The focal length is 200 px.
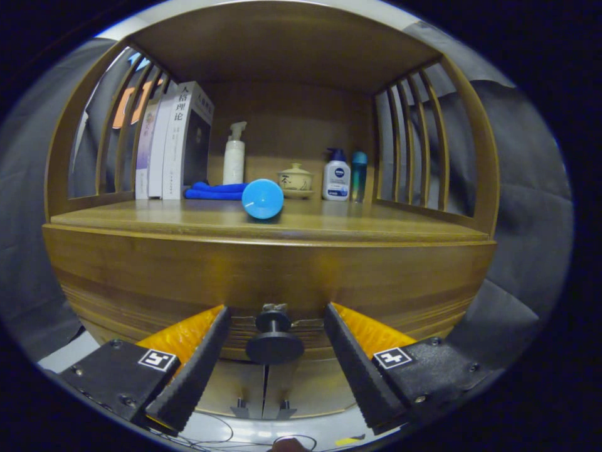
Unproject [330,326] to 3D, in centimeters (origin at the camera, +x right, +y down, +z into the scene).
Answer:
(2.3, 7.9, 12.3)

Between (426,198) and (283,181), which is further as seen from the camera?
(283,181)

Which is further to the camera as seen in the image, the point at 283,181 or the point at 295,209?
the point at 283,181

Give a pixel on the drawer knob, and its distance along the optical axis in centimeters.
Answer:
(273, 339), 9.5 centimeters

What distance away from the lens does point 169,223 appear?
118 millimetres

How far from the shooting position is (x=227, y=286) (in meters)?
0.124

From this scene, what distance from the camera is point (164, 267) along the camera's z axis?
0.373 feet

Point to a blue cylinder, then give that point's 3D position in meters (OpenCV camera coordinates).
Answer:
(263, 199), at (-0.027, -0.022, 0.144)

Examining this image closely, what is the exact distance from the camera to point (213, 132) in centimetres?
41.6

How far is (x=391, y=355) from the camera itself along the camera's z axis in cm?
6.5

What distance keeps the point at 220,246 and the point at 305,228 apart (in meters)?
0.056

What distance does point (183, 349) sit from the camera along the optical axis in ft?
0.232

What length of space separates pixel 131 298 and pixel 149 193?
0.255 m

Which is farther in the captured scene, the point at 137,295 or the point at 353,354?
the point at 137,295

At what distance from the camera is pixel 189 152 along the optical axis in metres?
0.314

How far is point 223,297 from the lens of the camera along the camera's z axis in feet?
0.410

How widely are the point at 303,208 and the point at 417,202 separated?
24.7 centimetres

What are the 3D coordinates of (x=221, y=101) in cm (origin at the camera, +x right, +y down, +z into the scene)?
(-19.4, -37.8, 39.9)

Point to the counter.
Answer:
(372,223)

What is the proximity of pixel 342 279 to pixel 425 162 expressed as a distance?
317 mm
